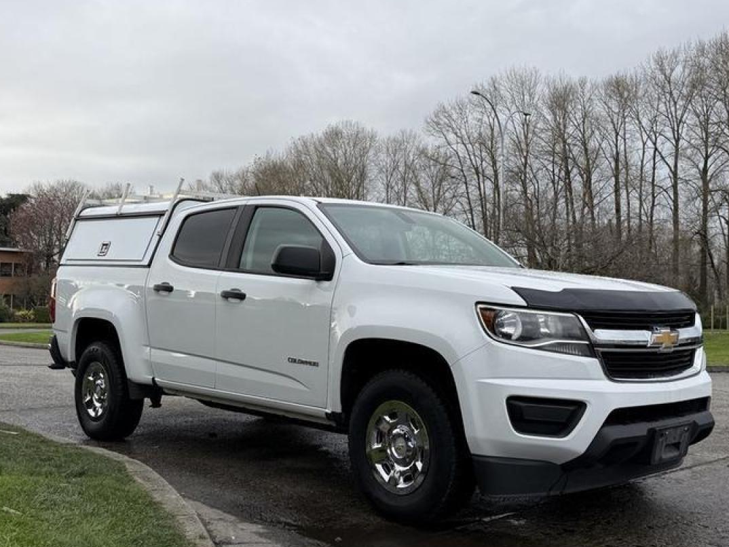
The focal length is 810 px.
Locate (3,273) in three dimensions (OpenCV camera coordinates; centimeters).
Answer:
(-3115, 2, 7090)

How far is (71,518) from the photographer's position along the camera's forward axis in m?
4.29

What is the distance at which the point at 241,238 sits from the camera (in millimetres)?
6183

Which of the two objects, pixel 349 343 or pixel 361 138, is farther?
pixel 361 138

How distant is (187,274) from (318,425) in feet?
5.52

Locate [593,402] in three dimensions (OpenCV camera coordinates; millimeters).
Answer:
(1192, 673, 4206)

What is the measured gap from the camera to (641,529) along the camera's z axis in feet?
16.0

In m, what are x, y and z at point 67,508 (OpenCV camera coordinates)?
(-1.62, 1.28, 4.50)

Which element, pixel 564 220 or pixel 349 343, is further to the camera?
pixel 564 220

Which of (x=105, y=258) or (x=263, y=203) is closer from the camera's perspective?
(x=263, y=203)

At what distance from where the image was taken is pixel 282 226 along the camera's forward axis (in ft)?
19.6

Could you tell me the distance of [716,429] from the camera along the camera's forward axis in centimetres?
817

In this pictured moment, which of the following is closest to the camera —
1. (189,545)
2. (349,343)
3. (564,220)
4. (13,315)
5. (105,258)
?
(189,545)

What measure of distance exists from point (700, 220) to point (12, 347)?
143 feet

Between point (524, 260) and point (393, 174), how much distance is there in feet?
91.6

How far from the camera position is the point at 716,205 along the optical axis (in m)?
51.8

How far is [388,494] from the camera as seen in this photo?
16.0ft

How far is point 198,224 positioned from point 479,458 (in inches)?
131

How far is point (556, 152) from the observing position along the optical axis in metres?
53.2

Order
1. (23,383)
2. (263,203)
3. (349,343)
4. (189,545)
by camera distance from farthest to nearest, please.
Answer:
(23,383) > (263,203) > (349,343) > (189,545)

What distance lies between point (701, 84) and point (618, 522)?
49.3 meters

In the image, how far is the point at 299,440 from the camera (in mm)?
7720

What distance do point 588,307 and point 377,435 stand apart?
1.51m
